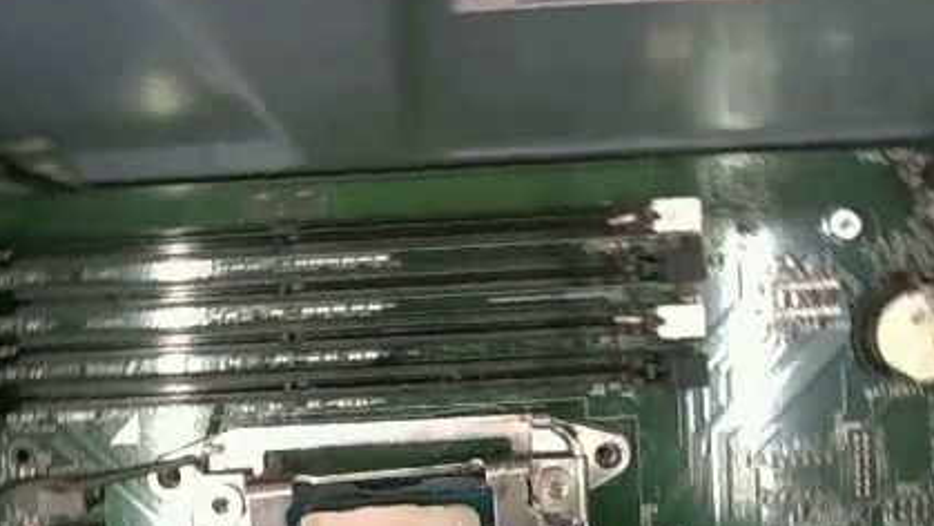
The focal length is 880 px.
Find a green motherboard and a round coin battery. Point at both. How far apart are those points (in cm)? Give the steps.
Green motherboard: pixel (810, 513), depth ~ 19.1 cm
Round coin battery: pixel (921, 330), depth ~ 18.3 cm
Gap across the image ~ 4.5 cm
Depth gap = 19.1 - 18.3 = 0.8 cm
Distance = sqrt(gap across the image**2 + depth gap**2) = sqrt(4.5**2 + 0.8**2) = 4.6 cm
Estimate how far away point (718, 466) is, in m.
0.191
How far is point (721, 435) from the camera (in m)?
0.191
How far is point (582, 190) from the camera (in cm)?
18.8
